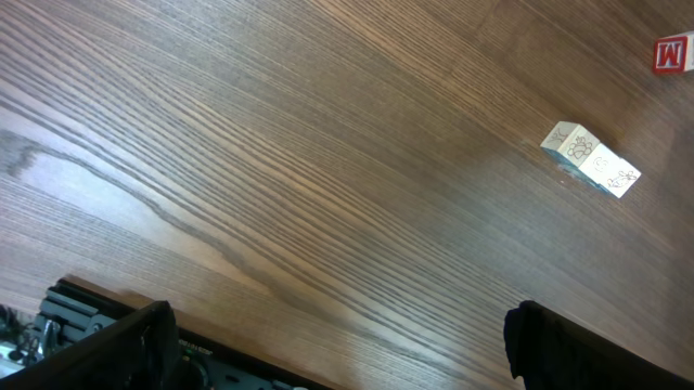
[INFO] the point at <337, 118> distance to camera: 327 mm.
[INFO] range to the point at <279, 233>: 356 mm.
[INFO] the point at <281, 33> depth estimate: 301 mm.
